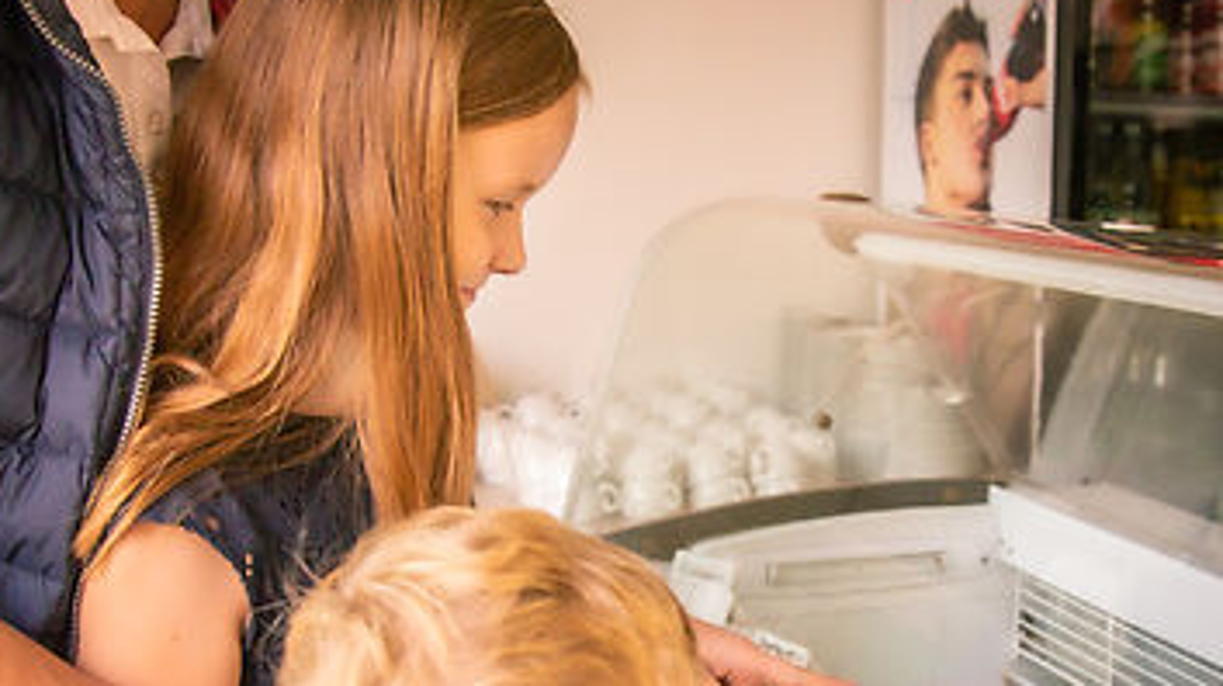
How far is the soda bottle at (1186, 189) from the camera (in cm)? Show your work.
Edge pixels: (1188, 139), (1182, 232)
True size ~ 25.1 cm
Size in pixels = sqrt((1188 - 1182)**2 + (232 - 139)**2) = 93 px
Focal length ~ 1670 px
Depth = focal length * true size / size in pixels = 1670 * 25.1 / 93 = 450.7 cm
